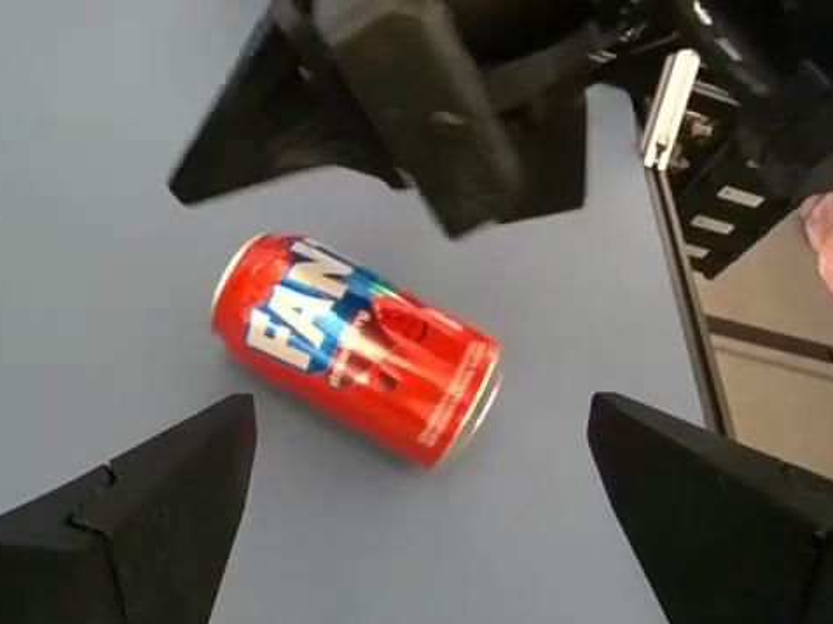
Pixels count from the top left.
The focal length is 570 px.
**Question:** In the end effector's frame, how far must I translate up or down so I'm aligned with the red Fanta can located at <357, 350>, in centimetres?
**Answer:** down 3.2 cm

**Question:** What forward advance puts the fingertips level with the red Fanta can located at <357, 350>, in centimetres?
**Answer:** 11.2 cm

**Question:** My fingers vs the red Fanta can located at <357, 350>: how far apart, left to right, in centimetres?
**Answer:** left 1.6 cm

